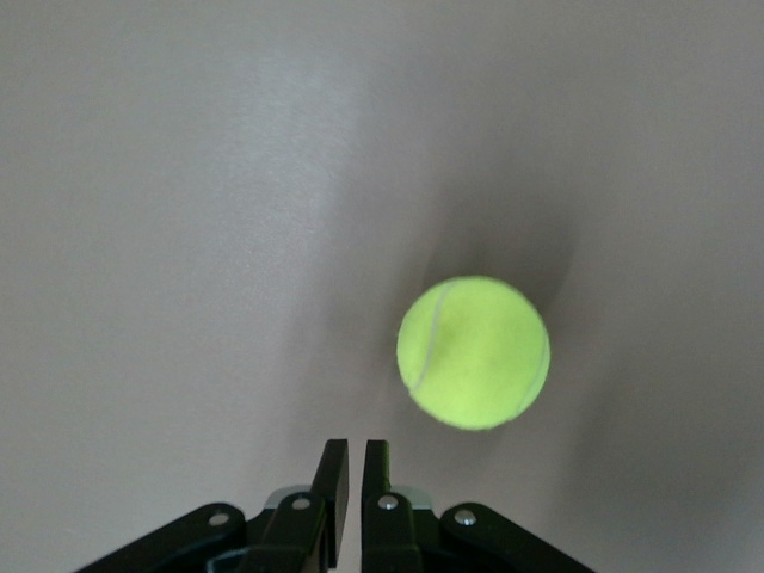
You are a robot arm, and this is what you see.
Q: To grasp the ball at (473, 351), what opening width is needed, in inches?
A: 2.2
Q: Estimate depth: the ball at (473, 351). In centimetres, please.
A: 15.8
